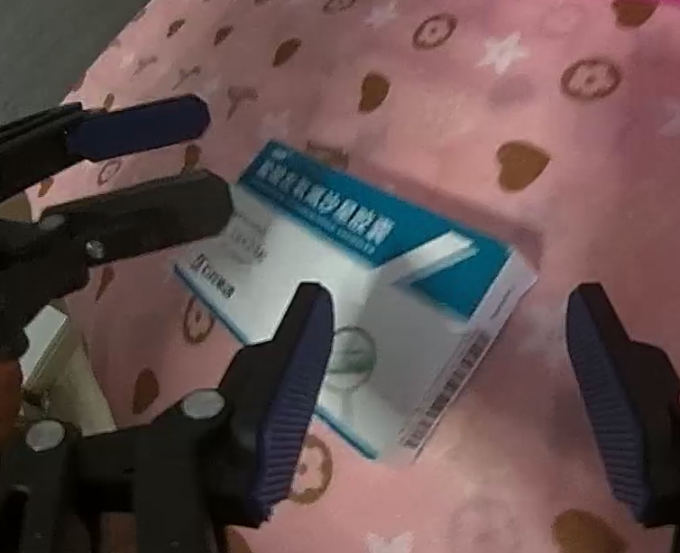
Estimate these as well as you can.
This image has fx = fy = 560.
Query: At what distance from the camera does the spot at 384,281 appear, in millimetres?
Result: 150 mm
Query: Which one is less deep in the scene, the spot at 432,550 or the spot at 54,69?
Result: The spot at 432,550
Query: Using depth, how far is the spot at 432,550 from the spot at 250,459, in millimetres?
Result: 75 mm
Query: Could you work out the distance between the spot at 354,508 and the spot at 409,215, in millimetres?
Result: 85 mm
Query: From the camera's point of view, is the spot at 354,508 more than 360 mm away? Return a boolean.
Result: False
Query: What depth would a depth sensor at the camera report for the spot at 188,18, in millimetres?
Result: 373 mm
